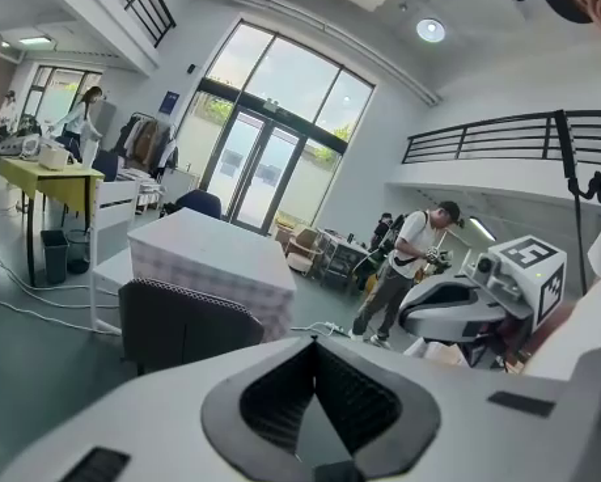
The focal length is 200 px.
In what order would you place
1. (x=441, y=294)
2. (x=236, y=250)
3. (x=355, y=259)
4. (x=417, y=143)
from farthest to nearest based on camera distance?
(x=417, y=143) > (x=355, y=259) > (x=236, y=250) > (x=441, y=294)

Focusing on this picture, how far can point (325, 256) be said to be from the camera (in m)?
3.211

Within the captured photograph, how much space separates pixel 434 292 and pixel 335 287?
3210 mm

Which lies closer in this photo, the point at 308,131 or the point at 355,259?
the point at 355,259

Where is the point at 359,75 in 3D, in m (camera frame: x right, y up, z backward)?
(1.295, 3.847, -3.647)

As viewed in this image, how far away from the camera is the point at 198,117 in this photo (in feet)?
11.129

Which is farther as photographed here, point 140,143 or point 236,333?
point 140,143

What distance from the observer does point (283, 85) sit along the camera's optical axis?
3518 mm

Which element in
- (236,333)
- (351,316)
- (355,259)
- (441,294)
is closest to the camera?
(441,294)

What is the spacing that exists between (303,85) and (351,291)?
430.8 cm

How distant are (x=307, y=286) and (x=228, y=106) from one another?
148.39 inches

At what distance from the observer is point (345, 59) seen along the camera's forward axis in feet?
11.124

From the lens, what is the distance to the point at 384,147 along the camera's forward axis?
4009 millimetres

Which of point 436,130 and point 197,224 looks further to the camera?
point 436,130

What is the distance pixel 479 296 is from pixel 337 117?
15.282 feet

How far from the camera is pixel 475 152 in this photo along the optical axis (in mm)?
2388

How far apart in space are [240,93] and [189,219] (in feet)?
12.329

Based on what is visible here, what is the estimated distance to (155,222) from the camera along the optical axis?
800mm

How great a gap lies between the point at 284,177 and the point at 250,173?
70.5cm

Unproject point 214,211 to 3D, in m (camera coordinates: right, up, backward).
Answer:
(-0.786, 0.267, -1.720)

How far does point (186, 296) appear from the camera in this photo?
400mm

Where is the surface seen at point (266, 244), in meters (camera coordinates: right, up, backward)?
(-0.219, -0.021, -1.259)

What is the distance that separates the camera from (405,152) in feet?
13.452
